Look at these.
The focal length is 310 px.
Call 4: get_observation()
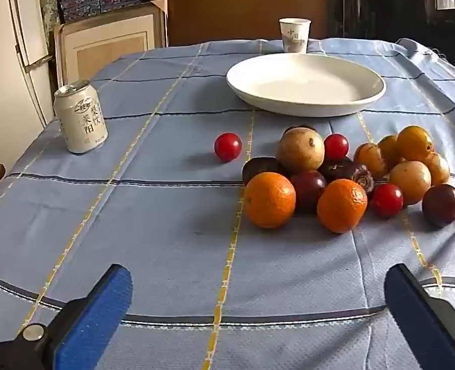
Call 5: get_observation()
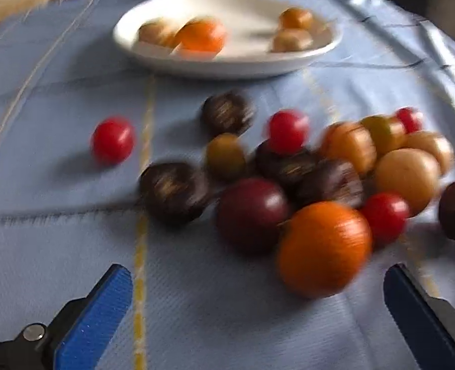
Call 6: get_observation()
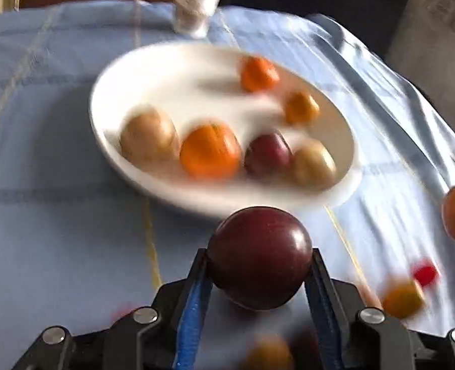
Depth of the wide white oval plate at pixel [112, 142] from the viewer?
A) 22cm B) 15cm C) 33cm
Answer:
A) 22cm
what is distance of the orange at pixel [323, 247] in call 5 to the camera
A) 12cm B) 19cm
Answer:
A) 12cm
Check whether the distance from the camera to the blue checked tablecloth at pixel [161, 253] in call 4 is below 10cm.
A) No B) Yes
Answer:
A) No
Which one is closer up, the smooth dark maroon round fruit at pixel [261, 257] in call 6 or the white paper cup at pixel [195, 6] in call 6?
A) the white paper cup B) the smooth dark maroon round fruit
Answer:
B) the smooth dark maroon round fruit
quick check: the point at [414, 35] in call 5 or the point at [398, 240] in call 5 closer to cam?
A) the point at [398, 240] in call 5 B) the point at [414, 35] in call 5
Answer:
A) the point at [398, 240] in call 5
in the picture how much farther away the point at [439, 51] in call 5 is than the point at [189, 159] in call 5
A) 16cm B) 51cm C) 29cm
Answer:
A) 16cm
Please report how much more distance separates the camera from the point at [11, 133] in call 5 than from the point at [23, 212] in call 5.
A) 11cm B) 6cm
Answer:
B) 6cm
